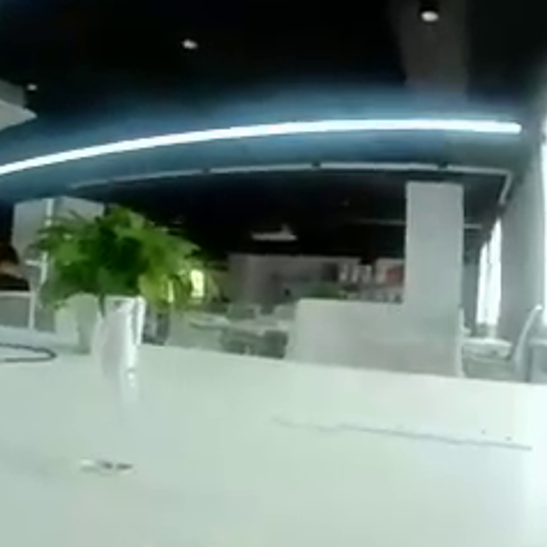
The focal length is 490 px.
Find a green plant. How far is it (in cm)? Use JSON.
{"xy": [109, 252], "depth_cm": 91.1}
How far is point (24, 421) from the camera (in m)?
0.441
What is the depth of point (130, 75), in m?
3.282
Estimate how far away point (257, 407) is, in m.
0.604
